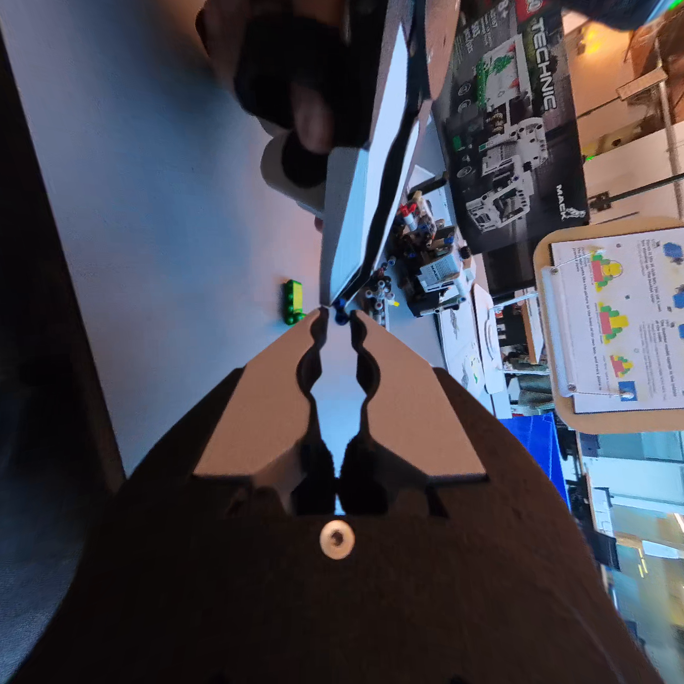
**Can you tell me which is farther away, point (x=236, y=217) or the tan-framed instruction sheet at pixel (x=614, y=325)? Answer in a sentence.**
It would be the tan-framed instruction sheet at pixel (x=614, y=325).

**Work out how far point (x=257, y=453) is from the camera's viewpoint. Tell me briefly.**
Roughly 6.8 centimetres from the viewpoint.

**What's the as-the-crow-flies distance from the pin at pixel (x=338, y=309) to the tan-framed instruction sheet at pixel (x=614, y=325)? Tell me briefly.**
About 54.4 centimetres, straight-line.

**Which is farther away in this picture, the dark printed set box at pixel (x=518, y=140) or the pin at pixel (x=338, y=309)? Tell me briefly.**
the dark printed set box

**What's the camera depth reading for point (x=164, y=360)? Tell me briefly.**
12.8 centimetres or so.

